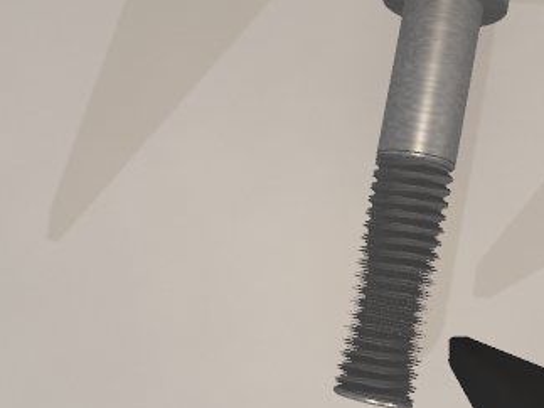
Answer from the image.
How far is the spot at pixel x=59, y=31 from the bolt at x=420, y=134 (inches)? 3.5 in
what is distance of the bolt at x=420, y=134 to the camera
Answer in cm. 14.9 cm
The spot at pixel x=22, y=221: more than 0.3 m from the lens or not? no
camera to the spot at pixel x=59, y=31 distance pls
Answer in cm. 18.2 cm
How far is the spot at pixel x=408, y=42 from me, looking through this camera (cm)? 15.4 cm
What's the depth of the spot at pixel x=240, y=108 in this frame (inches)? 6.9 in
